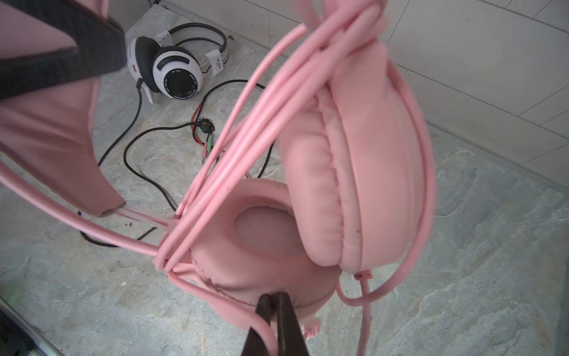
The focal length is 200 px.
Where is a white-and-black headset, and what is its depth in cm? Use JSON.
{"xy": [161, 62], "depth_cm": 39.6}
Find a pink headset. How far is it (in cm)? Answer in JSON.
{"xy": [356, 156], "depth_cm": 6.7}
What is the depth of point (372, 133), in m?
0.066
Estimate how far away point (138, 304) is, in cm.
36.1
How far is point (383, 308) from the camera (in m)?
0.352
